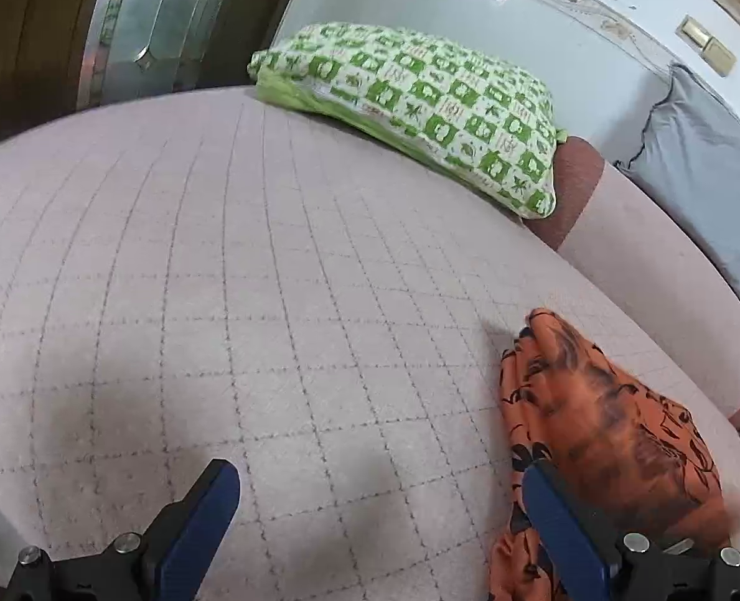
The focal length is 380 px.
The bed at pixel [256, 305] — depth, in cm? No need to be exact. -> 22cm
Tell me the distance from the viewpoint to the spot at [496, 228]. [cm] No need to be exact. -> 52cm
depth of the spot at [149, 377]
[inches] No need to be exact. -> 6in
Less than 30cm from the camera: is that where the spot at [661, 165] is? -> No
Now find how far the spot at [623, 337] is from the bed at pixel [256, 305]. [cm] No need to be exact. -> 53cm
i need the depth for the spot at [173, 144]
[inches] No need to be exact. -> 13in
